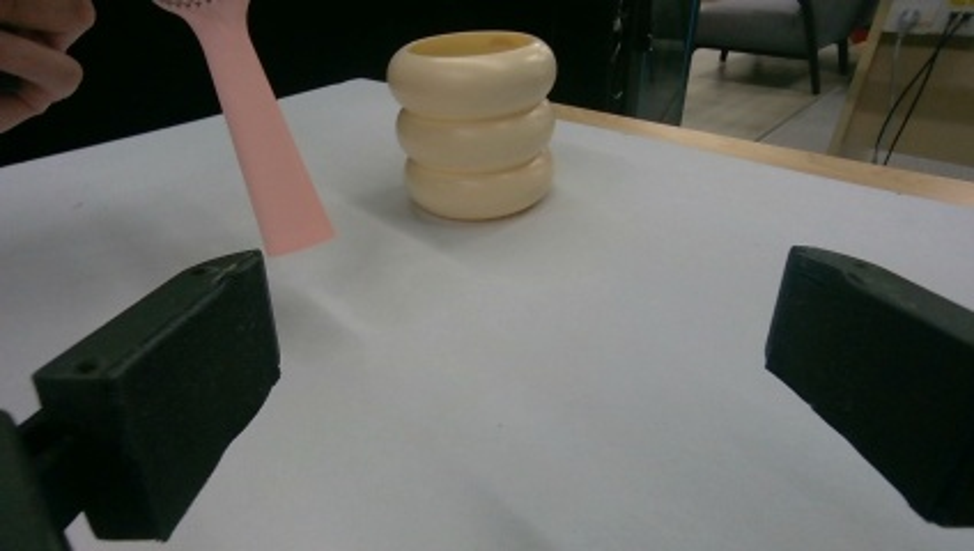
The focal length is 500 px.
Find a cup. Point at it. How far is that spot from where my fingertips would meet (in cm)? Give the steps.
Where the fingertips would meet: pixel (525, 304), depth ≈ 11.2 cm
Cup: pixel (474, 122), depth ≈ 28.8 cm
Ahead = object depth - fingertip depth = 28.8 - 11.2 = 17.6 cm
Right of the fingertips ≈ -1.6 cm
Down from the fingertips ≈ -9.4 cm
Straight-line distance = √(ahead² + right² + down²) = √(17.6² + (-1.6)² + (-9.4)²) = 20.0 cm
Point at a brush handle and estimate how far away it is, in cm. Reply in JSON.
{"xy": [269, 148], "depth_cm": 21.4}
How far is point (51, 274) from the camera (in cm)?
30.0
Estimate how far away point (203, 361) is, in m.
0.07
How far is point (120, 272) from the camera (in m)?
0.30
